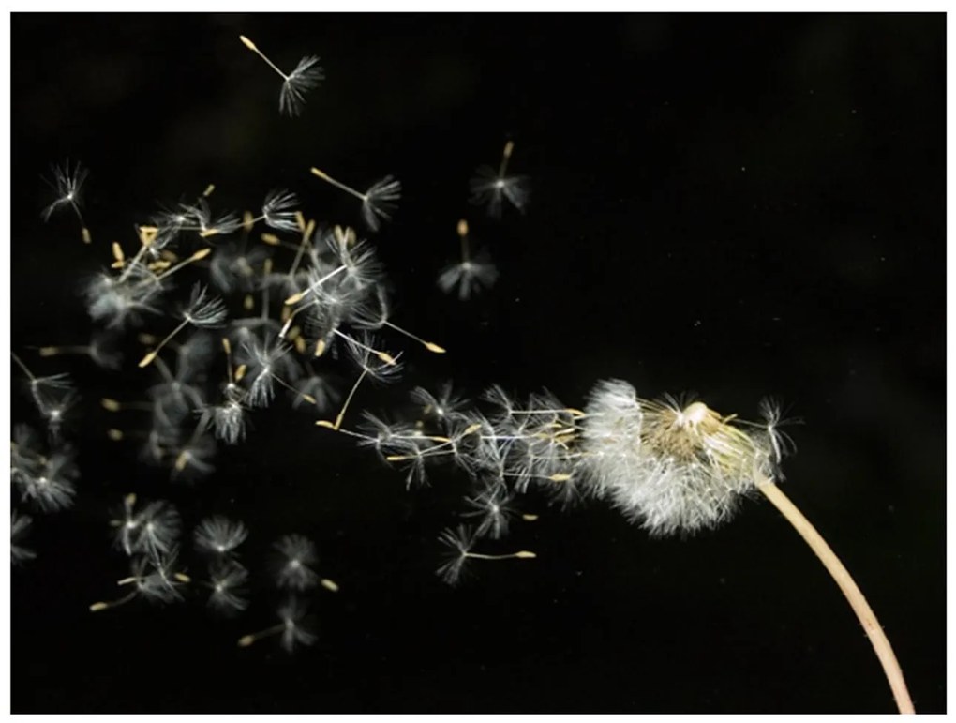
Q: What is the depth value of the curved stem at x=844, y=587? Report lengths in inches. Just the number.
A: 7.0
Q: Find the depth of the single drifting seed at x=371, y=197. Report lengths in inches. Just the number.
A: 7.1
